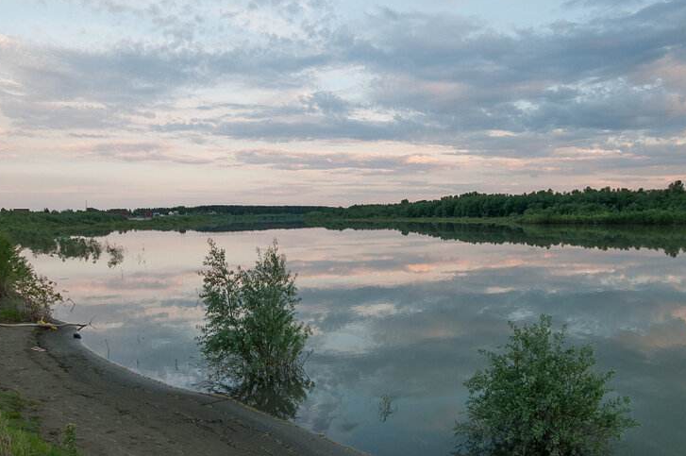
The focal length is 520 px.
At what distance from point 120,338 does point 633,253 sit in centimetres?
4623

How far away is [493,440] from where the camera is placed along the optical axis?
1112 cm

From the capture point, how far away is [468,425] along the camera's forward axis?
1113cm

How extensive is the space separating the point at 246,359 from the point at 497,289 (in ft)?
59.2

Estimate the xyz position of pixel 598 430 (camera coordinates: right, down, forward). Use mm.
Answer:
(5242, 4157, 10046)

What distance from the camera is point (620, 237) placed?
71.7m

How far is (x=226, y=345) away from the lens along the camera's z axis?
16.3m

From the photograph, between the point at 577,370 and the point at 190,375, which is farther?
the point at 190,375

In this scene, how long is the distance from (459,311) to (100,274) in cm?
2862

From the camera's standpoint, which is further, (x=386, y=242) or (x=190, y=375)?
(x=386, y=242)

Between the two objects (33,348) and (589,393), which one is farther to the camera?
(33,348)

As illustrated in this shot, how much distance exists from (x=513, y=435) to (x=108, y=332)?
17.8 meters

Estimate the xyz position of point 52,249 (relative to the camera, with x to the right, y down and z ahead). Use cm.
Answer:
(-3296, 277, 6083)

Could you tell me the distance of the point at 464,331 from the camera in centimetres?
2075

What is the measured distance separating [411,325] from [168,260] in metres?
32.6

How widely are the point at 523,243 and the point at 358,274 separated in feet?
112

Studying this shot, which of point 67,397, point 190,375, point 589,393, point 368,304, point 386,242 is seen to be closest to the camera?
point 589,393

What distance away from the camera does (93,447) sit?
31.0 feet

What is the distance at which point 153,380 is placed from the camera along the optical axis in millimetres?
15599

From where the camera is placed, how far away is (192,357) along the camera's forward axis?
61.1ft

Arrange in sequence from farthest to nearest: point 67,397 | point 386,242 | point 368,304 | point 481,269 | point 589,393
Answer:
1. point 386,242
2. point 481,269
3. point 368,304
4. point 67,397
5. point 589,393

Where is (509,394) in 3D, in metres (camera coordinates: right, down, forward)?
(3.51, 3.53, 10.49)

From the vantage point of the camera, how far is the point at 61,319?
24859mm
